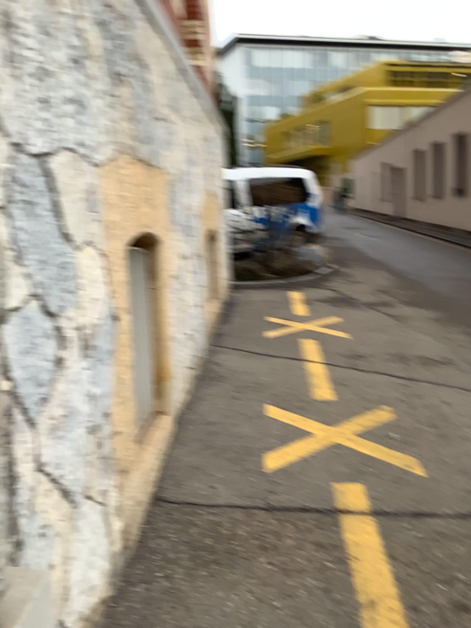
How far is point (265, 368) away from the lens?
16.4ft

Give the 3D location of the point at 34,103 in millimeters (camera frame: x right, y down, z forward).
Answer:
(-501, -523, 1547)

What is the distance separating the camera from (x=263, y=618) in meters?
2.18

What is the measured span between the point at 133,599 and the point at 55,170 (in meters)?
1.49

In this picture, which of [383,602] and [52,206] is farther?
[383,602]

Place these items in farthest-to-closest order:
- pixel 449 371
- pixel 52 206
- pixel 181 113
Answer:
pixel 449 371, pixel 181 113, pixel 52 206

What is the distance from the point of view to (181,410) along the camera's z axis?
4.02 metres

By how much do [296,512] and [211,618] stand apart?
79 cm

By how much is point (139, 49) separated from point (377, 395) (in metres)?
2.73

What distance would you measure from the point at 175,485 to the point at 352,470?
35.7 inches

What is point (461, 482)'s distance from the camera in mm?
3140

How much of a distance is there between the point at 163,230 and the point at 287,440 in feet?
4.54

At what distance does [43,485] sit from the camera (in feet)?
5.30

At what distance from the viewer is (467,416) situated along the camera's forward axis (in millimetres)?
3991

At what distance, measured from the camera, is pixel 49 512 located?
1.66m

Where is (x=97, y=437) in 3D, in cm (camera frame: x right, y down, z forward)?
(-45, 40, 208)

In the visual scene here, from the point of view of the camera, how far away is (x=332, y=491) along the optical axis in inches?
121

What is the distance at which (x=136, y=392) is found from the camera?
2904 mm

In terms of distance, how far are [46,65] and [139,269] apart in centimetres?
156

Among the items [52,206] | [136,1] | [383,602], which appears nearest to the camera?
[52,206]

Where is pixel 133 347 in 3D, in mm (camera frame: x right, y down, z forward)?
(-473, 155, 2950)
